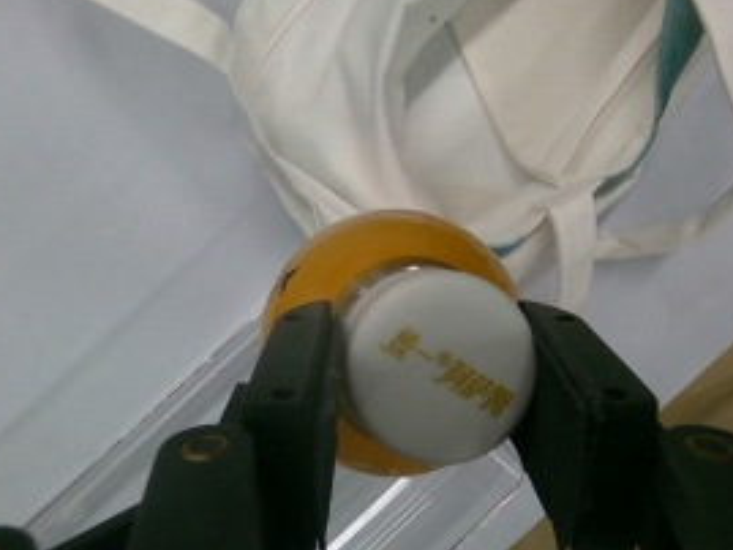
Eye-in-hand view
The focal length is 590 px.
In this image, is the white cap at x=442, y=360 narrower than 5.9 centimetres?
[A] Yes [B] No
[A] Yes
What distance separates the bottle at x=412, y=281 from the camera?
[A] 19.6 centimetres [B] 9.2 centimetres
[B] 9.2 centimetres
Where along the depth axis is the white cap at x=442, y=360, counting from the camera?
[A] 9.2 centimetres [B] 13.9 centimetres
[A] 9.2 centimetres
